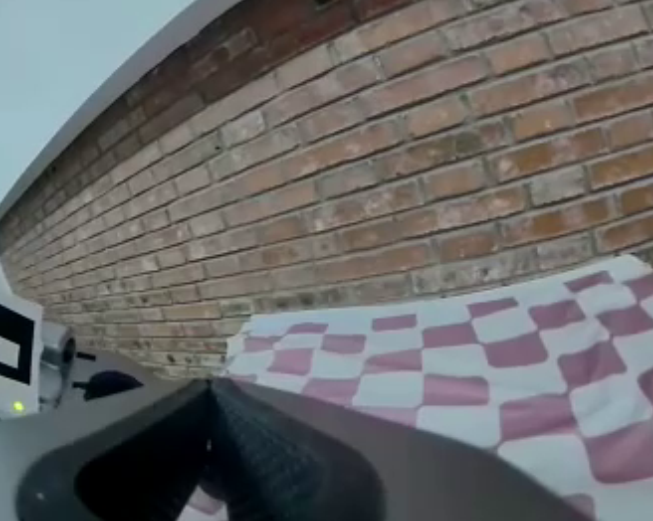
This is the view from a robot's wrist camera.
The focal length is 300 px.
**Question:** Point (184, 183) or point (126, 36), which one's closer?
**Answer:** point (126, 36)

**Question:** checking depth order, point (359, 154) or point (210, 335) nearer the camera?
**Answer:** point (359, 154)

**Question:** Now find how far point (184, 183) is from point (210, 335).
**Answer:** roughly 17.7 inches

